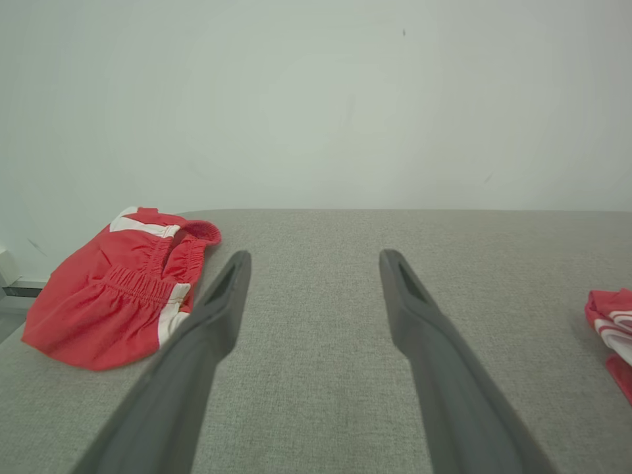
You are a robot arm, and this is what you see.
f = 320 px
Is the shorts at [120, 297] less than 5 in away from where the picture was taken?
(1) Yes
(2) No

2

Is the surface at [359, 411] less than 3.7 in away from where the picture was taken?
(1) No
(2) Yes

1

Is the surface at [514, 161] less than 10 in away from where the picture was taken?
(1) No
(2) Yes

1

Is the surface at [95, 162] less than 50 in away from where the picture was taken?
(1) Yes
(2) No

1

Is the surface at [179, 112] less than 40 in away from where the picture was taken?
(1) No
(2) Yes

2

